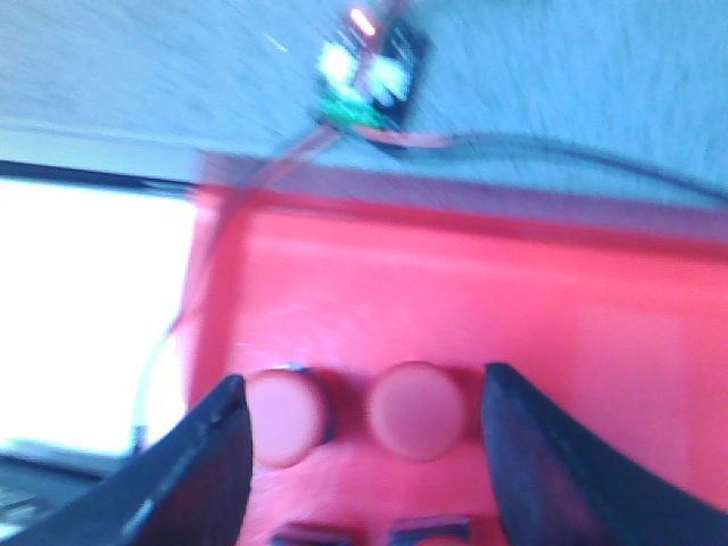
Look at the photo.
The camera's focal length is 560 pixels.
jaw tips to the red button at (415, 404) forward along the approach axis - 8.6 cm
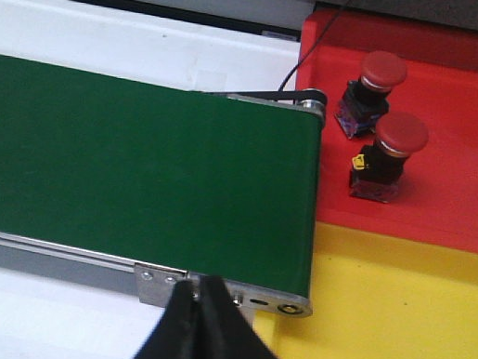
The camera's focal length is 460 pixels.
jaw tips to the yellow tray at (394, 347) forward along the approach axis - 17.5 cm
